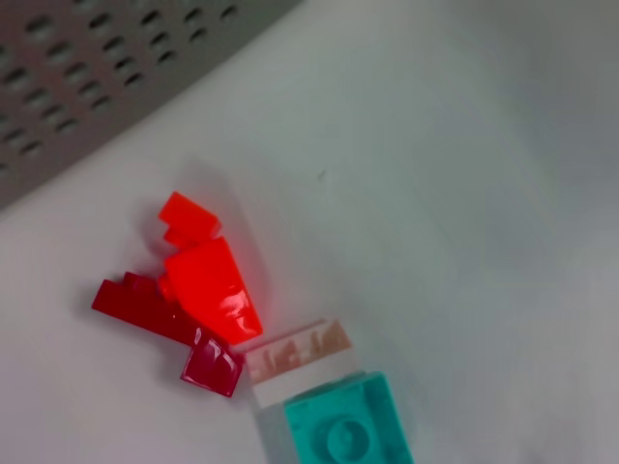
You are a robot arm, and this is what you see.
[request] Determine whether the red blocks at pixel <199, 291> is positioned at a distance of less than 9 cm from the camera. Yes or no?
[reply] no
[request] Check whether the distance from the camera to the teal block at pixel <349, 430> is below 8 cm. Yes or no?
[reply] no
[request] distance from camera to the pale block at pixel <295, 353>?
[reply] 18.0 cm or so.
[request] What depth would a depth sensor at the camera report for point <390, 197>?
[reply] Depth: 19.3 cm.
